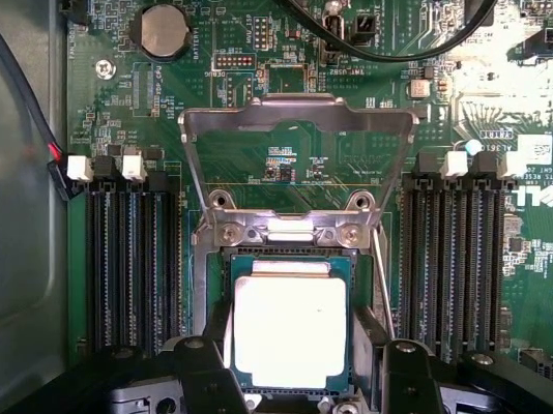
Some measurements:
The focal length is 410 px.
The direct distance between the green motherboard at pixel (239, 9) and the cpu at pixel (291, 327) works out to 12 centimetres.
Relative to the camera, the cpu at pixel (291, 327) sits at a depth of 15 centimetres.
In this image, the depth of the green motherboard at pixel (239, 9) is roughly 16 centimetres.
